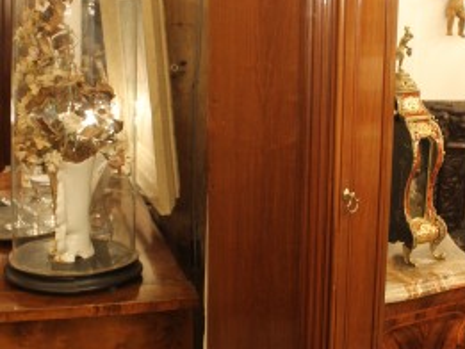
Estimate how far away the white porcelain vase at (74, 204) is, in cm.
171.0
